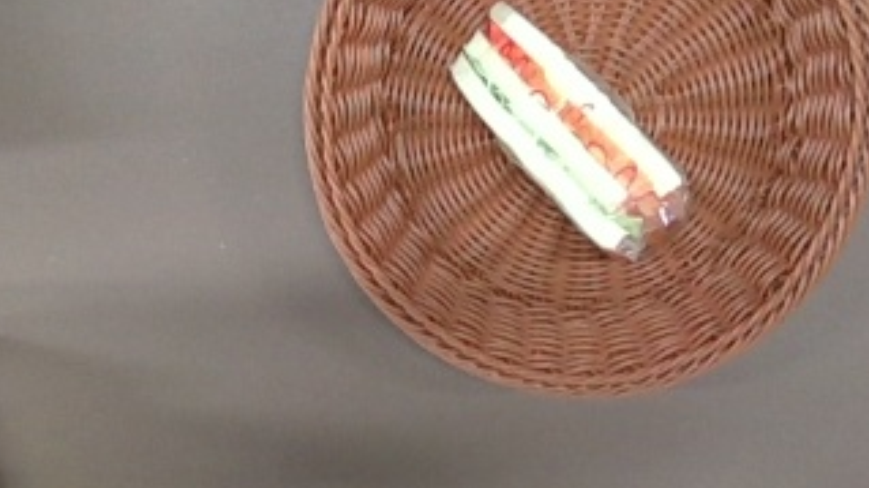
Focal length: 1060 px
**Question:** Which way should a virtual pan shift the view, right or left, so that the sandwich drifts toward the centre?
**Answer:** right

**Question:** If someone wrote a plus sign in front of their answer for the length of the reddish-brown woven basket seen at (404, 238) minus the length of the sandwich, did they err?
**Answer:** no

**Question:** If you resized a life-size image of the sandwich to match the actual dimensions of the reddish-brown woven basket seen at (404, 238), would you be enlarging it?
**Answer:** yes

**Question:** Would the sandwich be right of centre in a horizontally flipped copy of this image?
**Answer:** no

